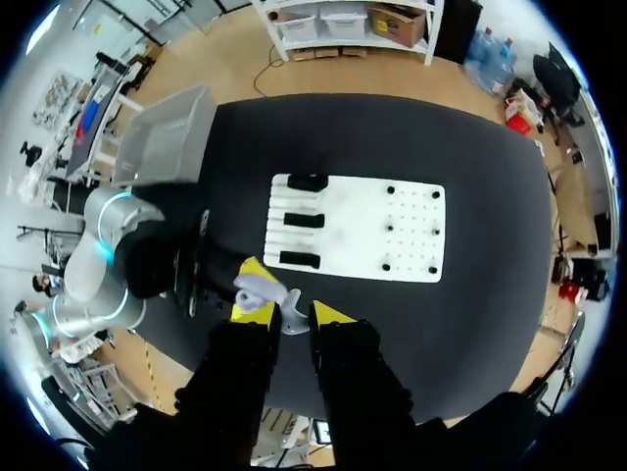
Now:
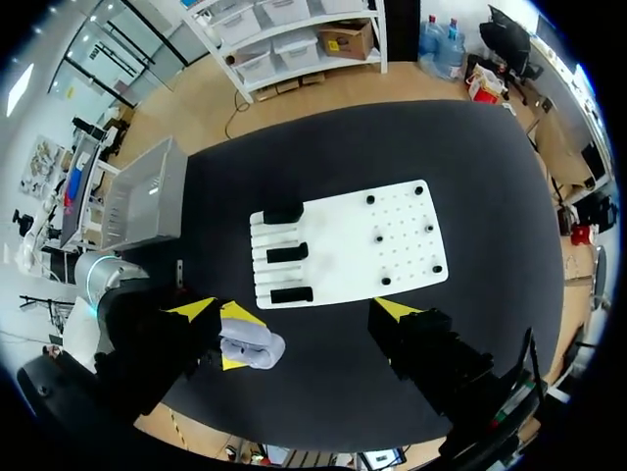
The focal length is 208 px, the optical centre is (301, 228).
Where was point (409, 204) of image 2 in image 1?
[424, 204]
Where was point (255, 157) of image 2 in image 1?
[288, 121]
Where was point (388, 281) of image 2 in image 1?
[388, 267]
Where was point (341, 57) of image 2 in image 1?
[387, 38]
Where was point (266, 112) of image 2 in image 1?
[301, 74]
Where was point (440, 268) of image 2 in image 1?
[435, 270]
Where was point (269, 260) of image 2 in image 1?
[285, 222]
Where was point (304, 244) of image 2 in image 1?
[321, 215]
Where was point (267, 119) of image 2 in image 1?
[300, 80]
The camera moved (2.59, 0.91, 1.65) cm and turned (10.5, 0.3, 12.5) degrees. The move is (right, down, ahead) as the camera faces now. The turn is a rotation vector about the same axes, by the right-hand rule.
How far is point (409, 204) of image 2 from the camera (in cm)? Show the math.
Match in image 1: (424, 204)
Lens distortion: too large to triangulate
Depth by eye ≈ 28.1 cm
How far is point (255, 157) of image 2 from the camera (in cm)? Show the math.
Match in image 1: (288, 121)
Lens distortion: too large to triangulate
Depth by eye ≈ 38.6 cm
